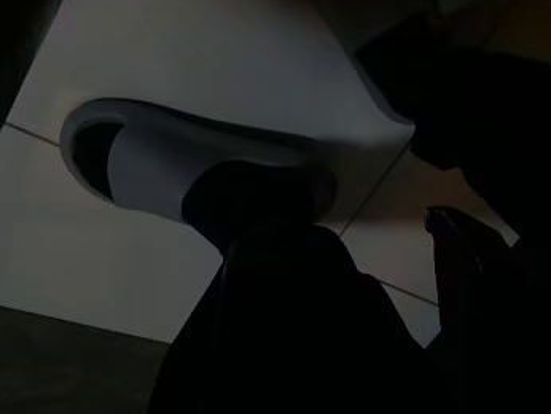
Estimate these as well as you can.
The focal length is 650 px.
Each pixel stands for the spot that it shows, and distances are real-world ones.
The spot at pixel (320,42) lies at a distance from the spot at pixel (459,24) of about 14.8 centimetres.
The spot at pixel (75,93) and the spot at pixel (31,274) are 23.3 centimetres apart.
The spot at pixel (80,147) has a depth from the camera of 62.1 centimetres.
Of the spot at pixel (31,274) and the spot at pixel (75,93), the one sitting further away is the spot at pixel (31,274).
The distance between the lens and the spot at pixel (93,175) is 63.9 centimetres.
The vector from the spot at pixel (93,175) to the spot at pixel (182,190) has a length of 9.0 centimetres.
